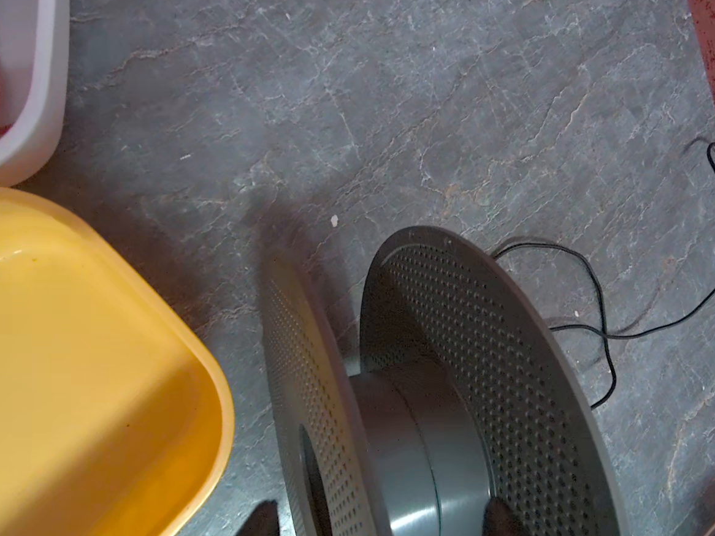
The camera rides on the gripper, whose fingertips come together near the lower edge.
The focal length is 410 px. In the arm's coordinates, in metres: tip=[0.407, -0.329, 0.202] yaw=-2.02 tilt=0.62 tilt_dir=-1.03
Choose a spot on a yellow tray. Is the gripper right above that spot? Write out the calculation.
Yellow tray: pixel (15, 405)
Where the gripper would land: (302, 429)
Offset right in the image ≈ -0.129 m
Offset up in the image ≈ -0.001 m
Image right, in the arm's axes = (cos(yaw), sin(yaw)) = (cos(-2.02), sin(-2.02)) = (-0.434, -0.901)
Image up, in the arm's axes = (-sin(yaw), cos(yaw)) = (0.901, -0.434)
Move = offset right * image right + offset up * image up = -0.129 * (-0.434, -0.901) + (-0.001) * (0.901, -0.434) = (0.055, 0.117) m
Target = tip + move = (0.407, -0.329) + (0.055, 0.117) = (0.462, -0.212) m
Distance to move = sqrt(0.055^2 + 0.117^2) = 0.129 m
Lined up (within 0.02 m)? 0.129 >= 0.02, so no
